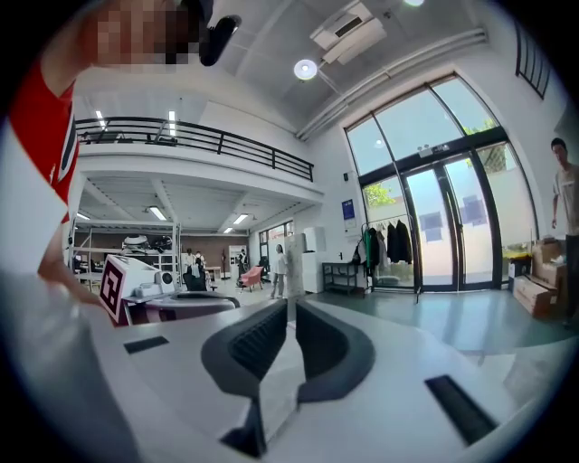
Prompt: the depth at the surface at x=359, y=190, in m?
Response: About 2.933 metres

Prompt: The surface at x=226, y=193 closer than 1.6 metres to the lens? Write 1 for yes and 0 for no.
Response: 0

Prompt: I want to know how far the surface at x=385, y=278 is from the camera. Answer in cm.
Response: About 257.5 centimetres

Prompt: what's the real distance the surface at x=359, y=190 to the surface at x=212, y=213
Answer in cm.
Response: About 458.3 centimetres

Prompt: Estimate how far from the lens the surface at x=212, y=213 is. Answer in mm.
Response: About 4341 millimetres

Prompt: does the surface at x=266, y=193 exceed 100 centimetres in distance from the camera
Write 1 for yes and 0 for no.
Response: 1

